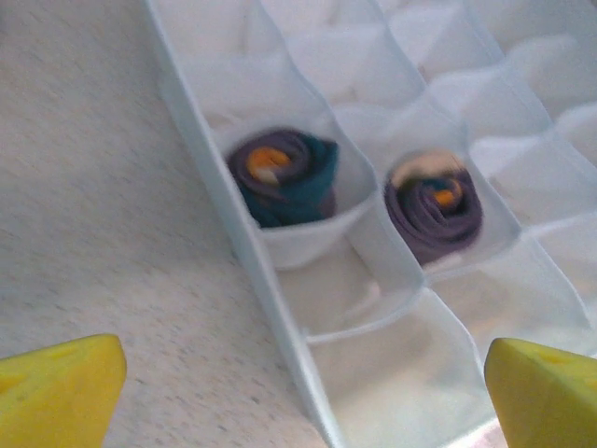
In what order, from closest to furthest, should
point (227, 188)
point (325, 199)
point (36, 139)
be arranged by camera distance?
point (227, 188)
point (325, 199)
point (36, 139)

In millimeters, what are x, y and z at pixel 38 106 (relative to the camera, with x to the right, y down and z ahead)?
(-213, -96, 294)

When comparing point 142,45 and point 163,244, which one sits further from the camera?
point 142,45

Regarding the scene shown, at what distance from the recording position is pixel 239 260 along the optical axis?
0.930 ft

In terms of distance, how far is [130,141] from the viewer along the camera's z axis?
0.298m

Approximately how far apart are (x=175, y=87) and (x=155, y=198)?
0.300 ft

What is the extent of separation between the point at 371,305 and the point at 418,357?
0.053 m

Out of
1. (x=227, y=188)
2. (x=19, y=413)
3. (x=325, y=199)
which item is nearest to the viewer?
(x=19, y=413)

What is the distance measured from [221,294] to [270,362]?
61mm

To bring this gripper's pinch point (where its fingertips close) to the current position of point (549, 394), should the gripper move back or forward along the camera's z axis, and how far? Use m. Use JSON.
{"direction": "back", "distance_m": 0.023}

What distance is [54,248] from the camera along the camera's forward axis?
10.37 inches

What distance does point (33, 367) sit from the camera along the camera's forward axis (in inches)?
2.86

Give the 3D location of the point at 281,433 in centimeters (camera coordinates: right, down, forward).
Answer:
(-1.2, 14.6, 25.1)

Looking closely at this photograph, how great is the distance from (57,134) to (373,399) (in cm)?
32.2

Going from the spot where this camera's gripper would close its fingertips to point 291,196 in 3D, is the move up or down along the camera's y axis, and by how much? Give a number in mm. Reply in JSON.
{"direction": "up", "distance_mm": 50}

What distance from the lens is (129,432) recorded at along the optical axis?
9.29 inches

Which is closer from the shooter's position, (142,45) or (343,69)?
(343,69)

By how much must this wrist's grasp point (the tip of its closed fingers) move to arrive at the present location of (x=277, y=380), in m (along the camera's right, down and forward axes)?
(-0.016, 0.079, 0.168)

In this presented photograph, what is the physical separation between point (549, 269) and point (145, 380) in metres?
0.280

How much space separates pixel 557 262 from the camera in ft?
1.086

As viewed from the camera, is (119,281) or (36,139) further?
(36,139)

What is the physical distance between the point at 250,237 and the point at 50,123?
0.738 feet

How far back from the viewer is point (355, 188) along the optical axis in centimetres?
23.5

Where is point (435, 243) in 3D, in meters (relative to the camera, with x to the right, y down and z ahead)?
(0.085, 0.012, 0.225)

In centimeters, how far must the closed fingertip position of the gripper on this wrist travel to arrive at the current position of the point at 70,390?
5.2

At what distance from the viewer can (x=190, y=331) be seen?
262 mm

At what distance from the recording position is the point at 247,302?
27.4 centimetres
